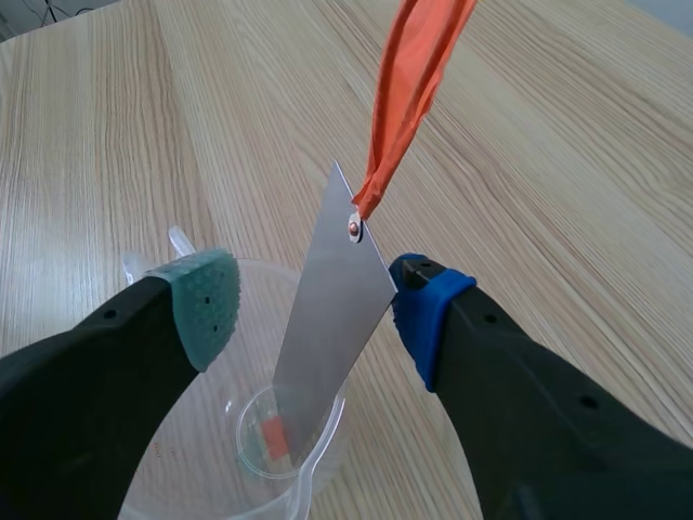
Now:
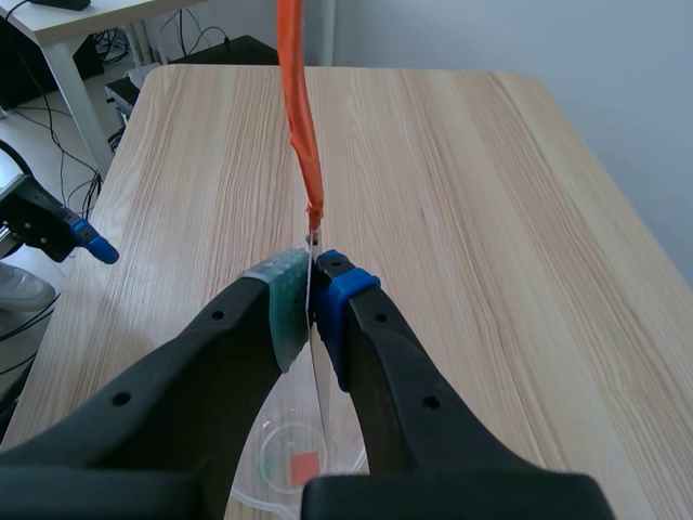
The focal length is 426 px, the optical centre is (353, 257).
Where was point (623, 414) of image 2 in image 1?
[673, 217]
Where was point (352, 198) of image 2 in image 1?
[258, 99]
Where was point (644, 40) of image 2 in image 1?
out of view
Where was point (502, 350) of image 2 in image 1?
[495, 198]
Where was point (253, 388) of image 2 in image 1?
on the gripper
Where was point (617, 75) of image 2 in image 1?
out of view
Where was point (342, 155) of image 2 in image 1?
[234, 59]
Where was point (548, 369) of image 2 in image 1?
[560, 200]
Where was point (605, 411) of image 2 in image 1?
[650, 221]
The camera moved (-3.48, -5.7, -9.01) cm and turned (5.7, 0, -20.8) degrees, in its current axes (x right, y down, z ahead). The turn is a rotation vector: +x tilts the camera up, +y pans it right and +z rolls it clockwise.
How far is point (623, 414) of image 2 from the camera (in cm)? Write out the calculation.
Same point in image 1: (673, 217)
Lens distortion: small
Without the rotation = (673, 217) rotated by (-5.7, 0, 20.8) degrees = (662, 376)
Parallax in x = 662 − 623 = 39 px
Pixels from centre = 662 − 353 = 309 px
Depth = (focal length × move right − pixels from centre × move ahead) ÷ parallax = (426 × (-3.48) − 309 × (-9.01)) ÷ 39 = (-1482.48 − (-2784.09)) ÷ 39 = 1301.61 ÷ 39 = 33.4 cm
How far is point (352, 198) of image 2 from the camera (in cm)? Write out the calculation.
Same point in image 1: (258, 99)
Lens distortion: small
Without the rotation = (258, 99) rotated by (-5.7, 0, 20.8) degrees = (314, 122)
Parallax in y = 122 − 198 = -76 px
Pixels from centre = 122 − 257 = -135 px
Depth = (focal length × move down − pixels from centre × move ahead) ÷ parallax = (426 × (-5.7) − (-135) × (-9.01)) ÷ (-76) = (-2428.2 − 1216.35) ÷ (-76) = -3644.55 ÷ (-76) = 48.0 cm
